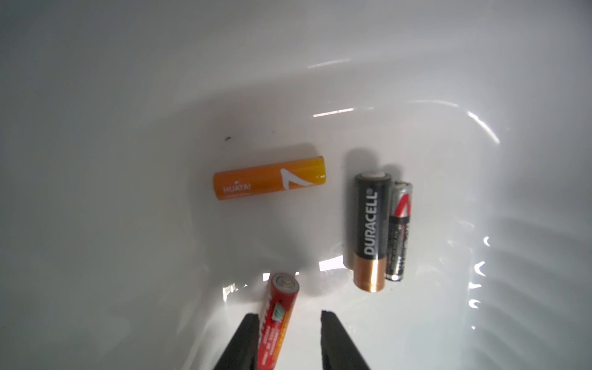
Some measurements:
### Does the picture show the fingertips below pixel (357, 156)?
yes

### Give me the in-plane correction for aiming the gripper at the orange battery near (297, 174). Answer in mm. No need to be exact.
3 right / 58 up

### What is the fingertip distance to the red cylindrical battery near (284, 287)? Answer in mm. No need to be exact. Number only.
13

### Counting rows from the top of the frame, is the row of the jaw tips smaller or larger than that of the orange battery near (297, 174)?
larger

